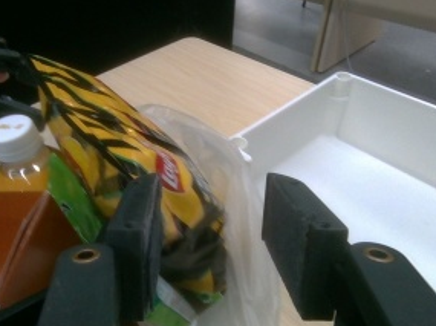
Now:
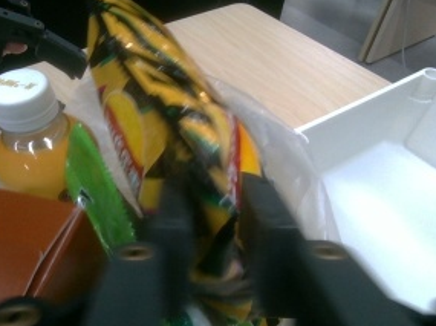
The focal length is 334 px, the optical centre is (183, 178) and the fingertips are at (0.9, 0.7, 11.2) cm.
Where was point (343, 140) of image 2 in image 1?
[281, 138]
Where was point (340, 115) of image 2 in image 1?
[272, 118]
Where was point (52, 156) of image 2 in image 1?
[39, 178]
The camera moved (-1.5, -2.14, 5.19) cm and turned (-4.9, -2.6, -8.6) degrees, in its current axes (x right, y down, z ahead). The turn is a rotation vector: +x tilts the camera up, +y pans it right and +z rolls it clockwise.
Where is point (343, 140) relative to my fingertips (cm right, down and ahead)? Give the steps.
In image 1: (281, 138)
Lens distortion: small
Corrected for the turn = (281, 138) rotated by (4.9, 2.6, 8.6) degrees = (306, 125)
Disparity in x = 306 - 343 = -37 px
Pixels from centre = 306 - 183 = 123 px
Depth = (focal length * move right - pixels from centre * move ahead) / disparity = (334 * (-1.5) - 123 * 5.19) / (-37) = (-501 - 638.37) / (-37) = -1139.37 / (-37) = 30.8 cm
Right of the camera ~ 14.9 cm
Down from the camera ~ -3.6 cm
Offset = (right, down, depth) - fingertips = (14.9, -3.6, 30.8) - (0.9, 0.7, 11.2) = (14.0, -4.3, 19.6) cm
Between the fingers? no
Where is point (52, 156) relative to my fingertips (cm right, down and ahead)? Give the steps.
In image 1: (39, 178)
Lens distortion: small
Corrected for the turn = (39, 178) rotated by (4.9, 2.6, 8.6) degrees = (59, 130)
Disparity in y = 130 - 156 = -26 px
Pixels from centre = 130 - 178 = -48 px
Depth = (focal length * move down - pixels from centre * move ahead) / disparity = (334 * (-2.14) - (-48) * 5.19) / (-26) = (-714.76 - (-249.12)) / (-26) = -465.64 / (-26) = 17.9 cm
Right of the camera = (x - centre x) * depth / focal length = (52 - 183) * 17.9 / 334 = -7.0 cm
Down from the camera = (y - centre y) * depth / focal length = (156 - 178) * 17.9 / 334 = -1.2 cm
Offset = (right, down, depth) - fingertips = (-7.0, -1.2, 17.9) - (0.9, 0.7, 11.2) = (-7.9, -1.9, 6.7) cm
Between the fingers? no
